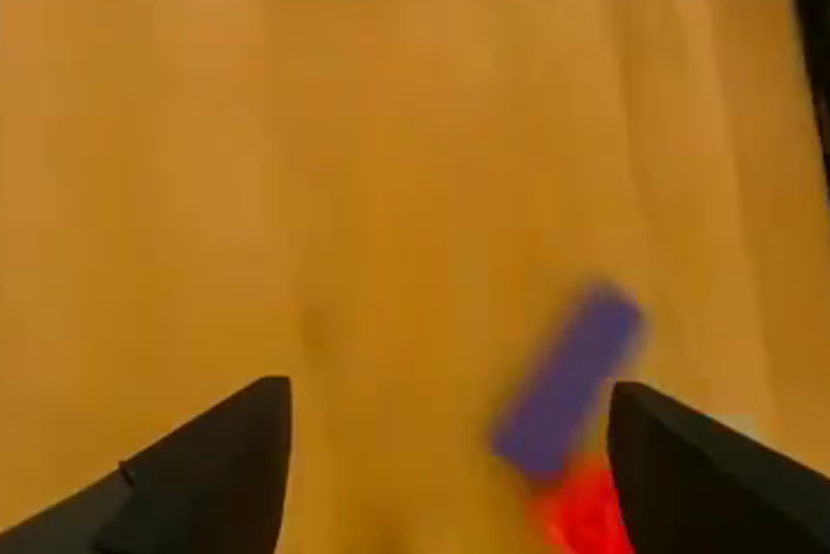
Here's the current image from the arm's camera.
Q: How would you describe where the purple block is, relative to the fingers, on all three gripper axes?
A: The move is 2 inches right, 4 inches down and 6 inches forward.
